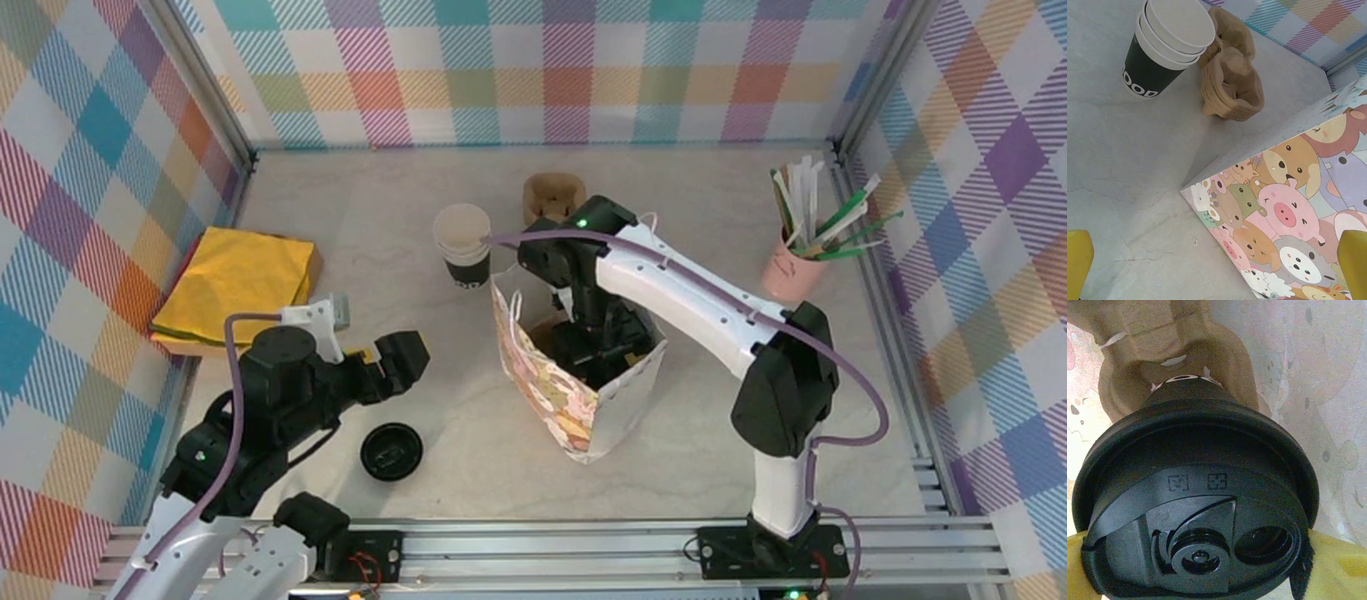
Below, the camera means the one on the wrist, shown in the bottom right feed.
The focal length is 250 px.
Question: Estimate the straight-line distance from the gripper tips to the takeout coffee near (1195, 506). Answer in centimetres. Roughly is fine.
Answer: approx 3 centimetres

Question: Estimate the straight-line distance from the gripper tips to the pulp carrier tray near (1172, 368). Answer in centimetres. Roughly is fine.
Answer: approx 11 centimetres

